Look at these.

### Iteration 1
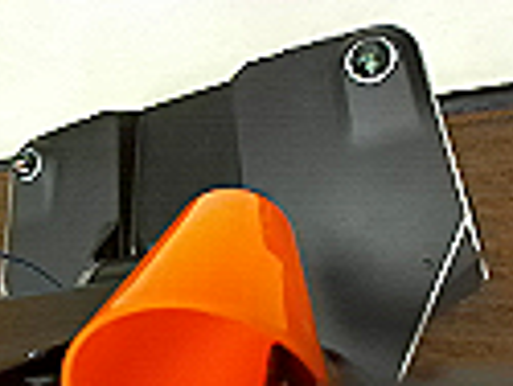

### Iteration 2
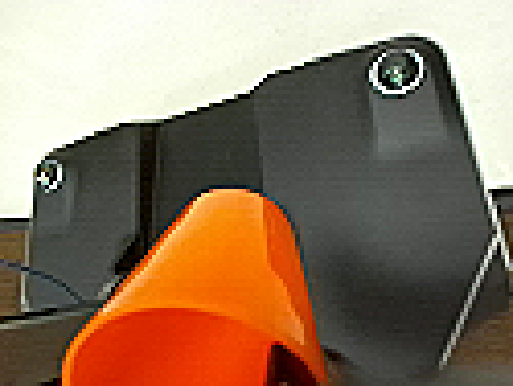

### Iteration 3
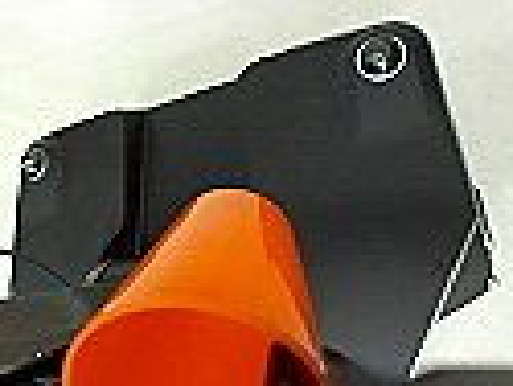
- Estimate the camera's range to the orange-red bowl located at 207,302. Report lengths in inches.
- 3.6 inches.
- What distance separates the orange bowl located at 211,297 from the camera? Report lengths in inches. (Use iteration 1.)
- 3.4 inches.
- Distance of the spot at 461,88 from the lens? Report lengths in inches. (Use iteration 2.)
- 19.2 inches.
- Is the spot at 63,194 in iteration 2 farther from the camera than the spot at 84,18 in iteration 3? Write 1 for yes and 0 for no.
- 0
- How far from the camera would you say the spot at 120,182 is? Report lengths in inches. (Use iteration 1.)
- 20.8 inches.
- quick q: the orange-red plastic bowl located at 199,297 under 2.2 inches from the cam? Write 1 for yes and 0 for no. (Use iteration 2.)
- 0
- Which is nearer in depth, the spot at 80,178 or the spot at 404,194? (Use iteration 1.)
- The spot at 404,194.
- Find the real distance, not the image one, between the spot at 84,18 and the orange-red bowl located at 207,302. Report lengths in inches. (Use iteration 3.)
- 43.3 inches.
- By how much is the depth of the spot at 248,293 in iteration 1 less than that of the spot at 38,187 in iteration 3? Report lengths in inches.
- 19.3 inches.
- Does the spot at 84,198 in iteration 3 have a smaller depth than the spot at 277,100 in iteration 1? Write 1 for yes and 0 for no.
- 0
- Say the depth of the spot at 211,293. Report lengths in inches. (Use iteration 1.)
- 3.4 inches.
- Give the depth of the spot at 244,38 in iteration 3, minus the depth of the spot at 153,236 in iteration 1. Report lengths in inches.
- 11.3 inches.
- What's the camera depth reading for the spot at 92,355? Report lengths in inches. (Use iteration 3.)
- 3.8 inches.
